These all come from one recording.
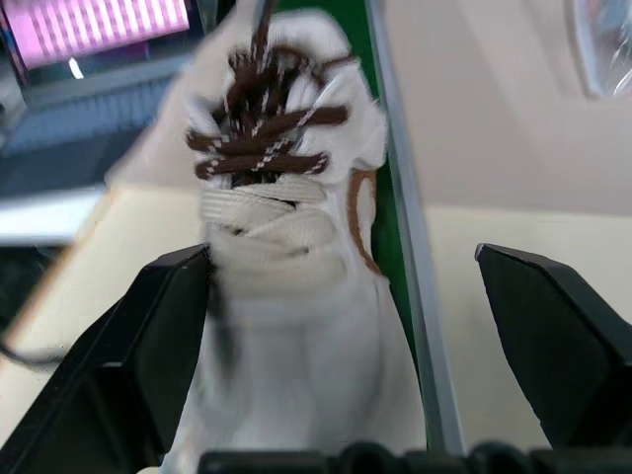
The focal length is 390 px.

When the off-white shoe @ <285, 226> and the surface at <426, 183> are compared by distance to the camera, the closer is the off-white shoe @ <285, 226>.
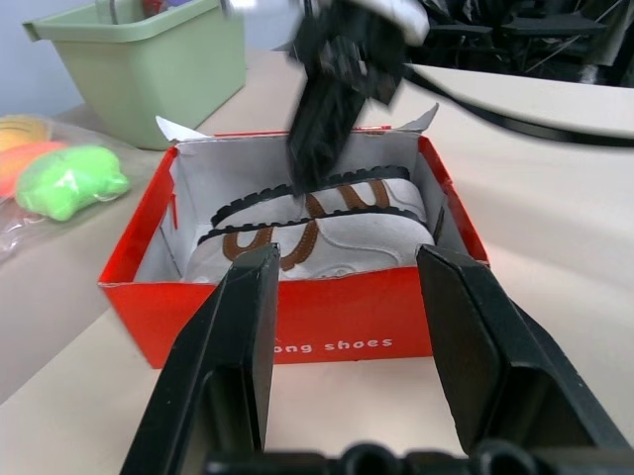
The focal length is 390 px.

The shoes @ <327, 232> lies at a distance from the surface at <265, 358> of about 14.5 cm.
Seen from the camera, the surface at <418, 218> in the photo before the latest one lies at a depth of 22.2 cm.
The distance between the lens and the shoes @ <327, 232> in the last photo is 21.5 cm.
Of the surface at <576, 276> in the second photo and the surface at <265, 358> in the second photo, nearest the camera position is the surface at <265, 358> in the second photo.
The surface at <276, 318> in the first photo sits 9.3 cm from the camera.
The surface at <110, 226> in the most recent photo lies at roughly 33.9 cm from the camera.
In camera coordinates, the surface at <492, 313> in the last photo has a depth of 6.7 cm.
